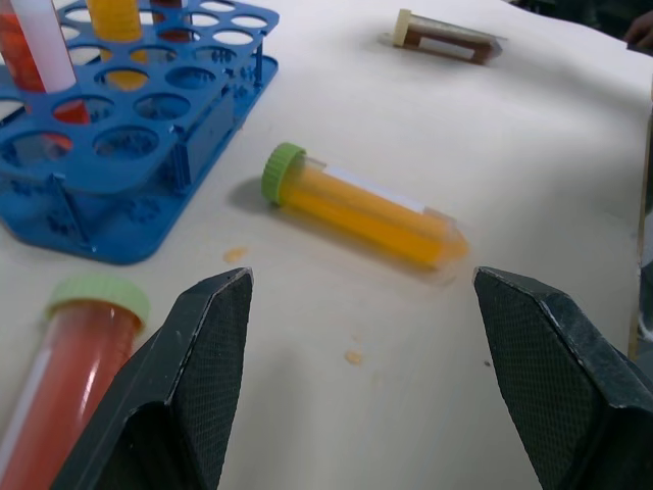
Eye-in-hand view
- the spot at pixel <283, 233> distance from lens: 20.8 centimeters
- depth at the spot at pixel <104, 216>: 19.5 centimeters
- distance from camera to the spot at pixel <47, 388>: 12.2 centimeters
- 3D distance between the spot at pixel <104, 216> and the spot at pixel <242, 203>: 6.8 centimeters
- closest to lens, the spot at pixel <242, 203> or the spot at pixel <105, 176>: the spot at pixel <105, 176>
- the spot at pixel <296, 289> range from camera: 18.4 centimeters
